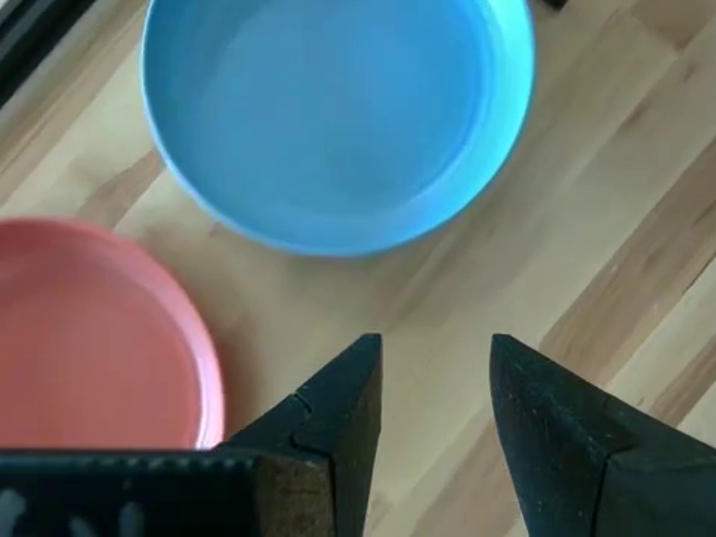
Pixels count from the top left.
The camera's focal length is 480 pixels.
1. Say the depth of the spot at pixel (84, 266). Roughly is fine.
28 centimetres
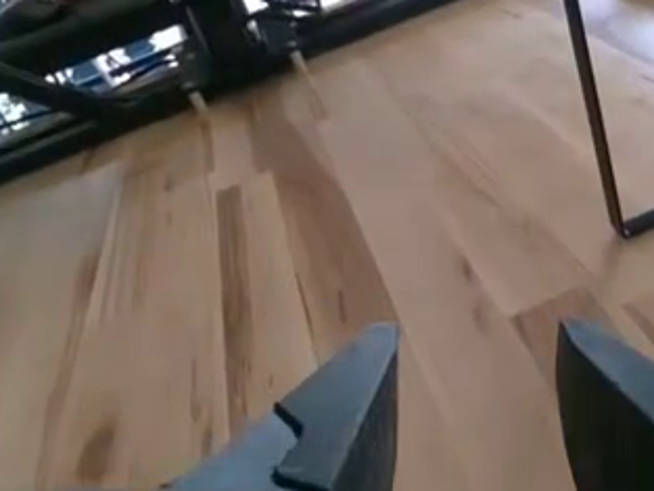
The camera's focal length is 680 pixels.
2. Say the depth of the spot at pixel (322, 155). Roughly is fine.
50 centimetres
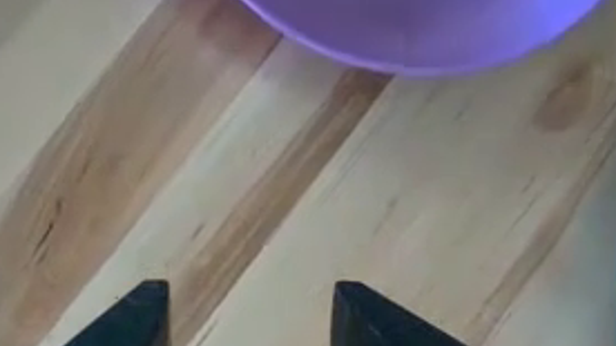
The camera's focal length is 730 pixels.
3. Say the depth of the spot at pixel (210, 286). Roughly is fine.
27 centimetres
